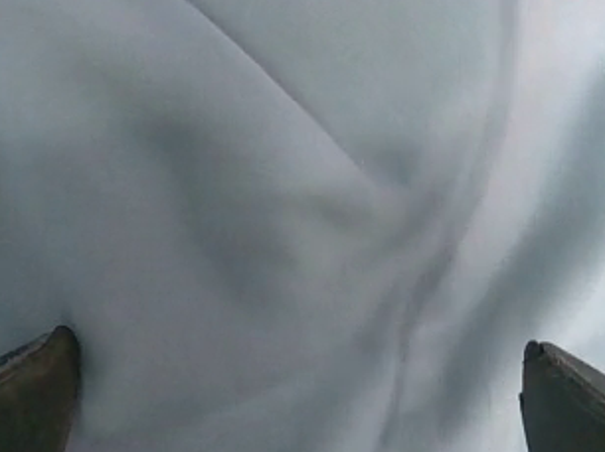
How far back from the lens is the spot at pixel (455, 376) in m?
0.187 m.
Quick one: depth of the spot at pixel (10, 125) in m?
0.136 m.
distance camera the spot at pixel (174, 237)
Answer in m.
0.149 m.
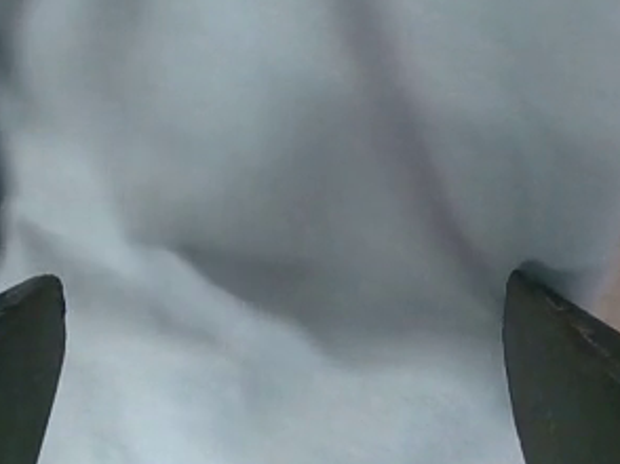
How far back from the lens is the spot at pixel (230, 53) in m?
0.146 m.
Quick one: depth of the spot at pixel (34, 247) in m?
0.184 m.
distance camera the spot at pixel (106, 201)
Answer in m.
0.172 m.
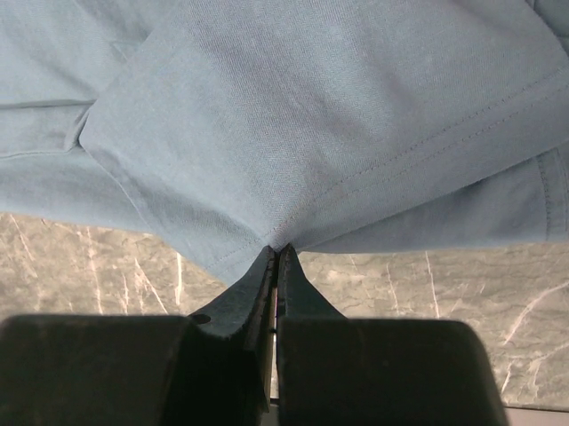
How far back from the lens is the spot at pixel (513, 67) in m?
0.131 m.
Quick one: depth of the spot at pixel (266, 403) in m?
0.072 m.
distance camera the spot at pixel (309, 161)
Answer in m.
0.150 m.
